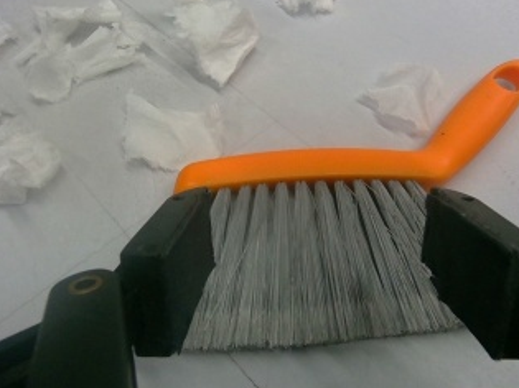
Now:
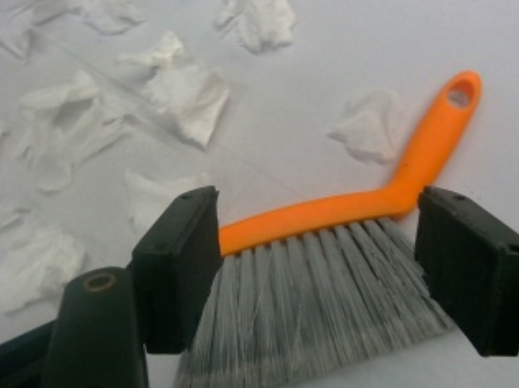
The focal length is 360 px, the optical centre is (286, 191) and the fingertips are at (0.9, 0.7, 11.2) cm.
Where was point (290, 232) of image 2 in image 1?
[302, 176]
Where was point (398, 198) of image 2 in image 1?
[432, 163]
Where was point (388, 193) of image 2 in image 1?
[420, 156]
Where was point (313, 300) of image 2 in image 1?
[316, 254]
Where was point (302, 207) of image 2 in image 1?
[320, 153]
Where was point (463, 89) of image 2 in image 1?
[512, 77]
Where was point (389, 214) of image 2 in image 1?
[420, 178]
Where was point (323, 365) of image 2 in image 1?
[314, 332]
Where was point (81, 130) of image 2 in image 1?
[91, 45]
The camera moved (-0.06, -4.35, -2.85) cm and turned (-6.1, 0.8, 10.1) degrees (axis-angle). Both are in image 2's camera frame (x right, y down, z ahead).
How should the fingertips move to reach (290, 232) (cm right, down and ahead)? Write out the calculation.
In image 1: (302, 176)
Lens distortion: small
Corrected for the turn = (302, 176) rotated by (6.1, -0.8, -10.1) degrees = (291, 135)
Disparity in y = 135 − 232 = -97 px
Pixels from centre = 135 − 191 = -56 px
Depth = (focal length × move down − pixels from centre × move ahead) / disparity = (360 × (-4.35) − (-56) × (-2.85)) / (-97) = (-1566 − 159.6) / (-97) = -1725.6 / (-97) = 17.8 cm
Right of the camera = (x − centre x) × depth / focal length = (290 − 286) × 17.8 / 360 = 0.2 cm
Down from the camera = (y − centre y) × depth / focal length = (232 − 191) × 17.8 / 360 = 2.0 cm
Offset = (right, down, depth) − fingertips = (0.2, 2.0, 17.8) − (0.9, 0.7, 11.2) = (-0.7, 1.3, 6.6) cm
Between the fingers? no
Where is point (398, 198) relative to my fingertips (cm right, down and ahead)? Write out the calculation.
In image 1: (432, 163)
Lens distortion: small
Corrected for the turn = (432, 163) rotated by (6.1, -0.8, -10.1) degrees = (418, 99)
Disparity in y = 99 − 198 = -99 px
Pixels from centre = 99 − 191 = -92 px
Depth = (focal length × move down − pixels from centre × move ahead) / disparity = (360 × (-4.35) − (-92) × (-2.85)) / (-99) = (-1566 − 262.2) / (-99) = -1828.2 / (-99) = 18.5 cm
Right of the camera = (x − centre x) × depth / focal length = (398 − 286) × 18.5 / 360 = 5.8 cm
Down from the camera = (y − centre y) × depth / focal length = (198 − 191) × 18.5 / 360 = 0.4 cm
Offset = (right, down, depth) − fingertips = (5.8, 0.4, 18.5) − (0.9, 0.7, 11.2) = (4.9, -0.3, 7.3) cm
Between the fingers? no
